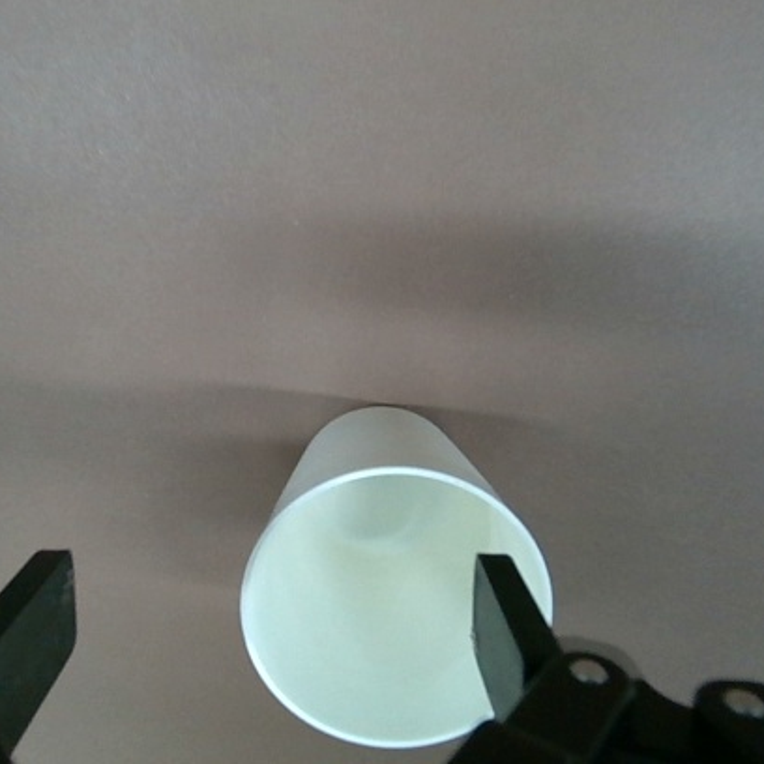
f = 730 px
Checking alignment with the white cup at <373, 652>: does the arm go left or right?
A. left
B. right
B.
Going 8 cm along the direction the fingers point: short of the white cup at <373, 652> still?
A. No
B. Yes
A.
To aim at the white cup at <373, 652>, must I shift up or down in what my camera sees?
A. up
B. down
B.
